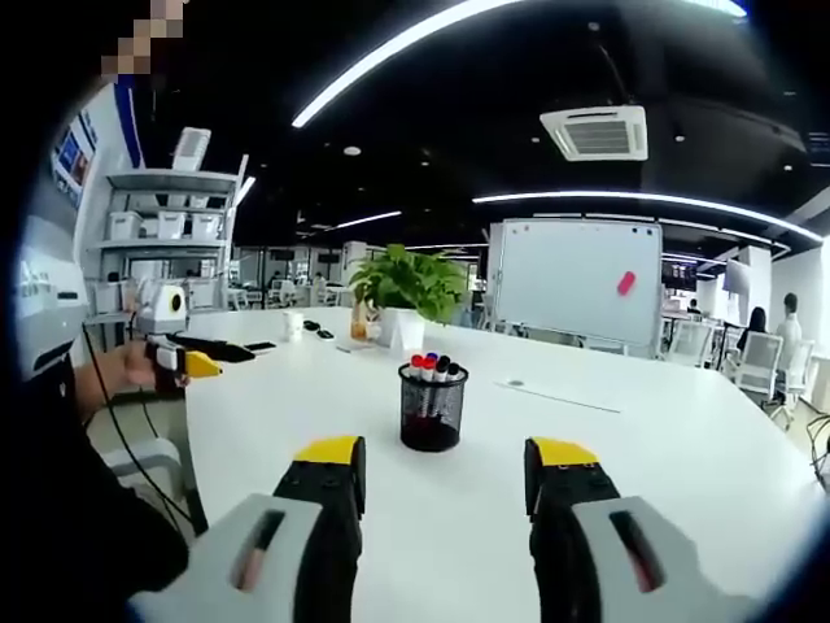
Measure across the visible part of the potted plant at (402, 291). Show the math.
True size ≈ 27.8 cm
Edge pixels: (374, 307), (452, 265)
Size in the image = √((452 − 374)² + (307 − 265)²) = 89 px
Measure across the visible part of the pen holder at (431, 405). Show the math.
True size ≈ 7.4 cm
Edge pixels: (401, 407), (460, 411)
Size in the image = √((460 − 401)² + (411 − 407)²) = 59 px
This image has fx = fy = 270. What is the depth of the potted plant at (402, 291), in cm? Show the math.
Distance from the camera = focal length × true size ÷ size in the image = 270 × 27.8 ÷ 89 = 84.3 cm
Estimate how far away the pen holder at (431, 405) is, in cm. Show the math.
Distance from the camera = focal length × true size ÷ size in the image = 270 × 7.4 ÷ 59 = 33.9 cm
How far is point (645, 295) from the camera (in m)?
1.002
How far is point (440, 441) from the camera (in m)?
0.321
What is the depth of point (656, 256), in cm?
94.8
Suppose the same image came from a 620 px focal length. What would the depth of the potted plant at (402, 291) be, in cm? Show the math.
Distance from the camera = focal length × true size ÷ size in the image = 620 × 27.8 ÷ 89 = 193.7 cm
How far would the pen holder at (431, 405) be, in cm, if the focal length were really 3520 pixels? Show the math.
Distance from the camera = focal length × true size ÷ size in the image = 3520 × 7.4 ÷ 59 = 441.5 cm
